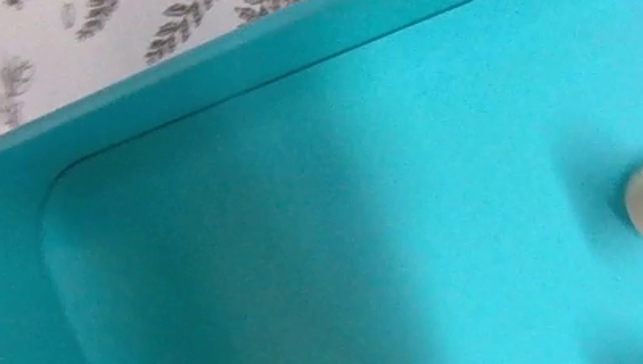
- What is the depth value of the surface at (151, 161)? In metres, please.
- Approx. 0.161 metres
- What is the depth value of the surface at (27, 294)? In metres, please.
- Approx. 0.167 metres
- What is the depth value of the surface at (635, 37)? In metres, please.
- Approx. 0.123 metres
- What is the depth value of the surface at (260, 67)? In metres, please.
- Approx. 0.120 metres
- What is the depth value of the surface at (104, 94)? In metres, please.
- Approx. 0.097 metres
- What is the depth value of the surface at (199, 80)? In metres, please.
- Approx. 0.107 metres
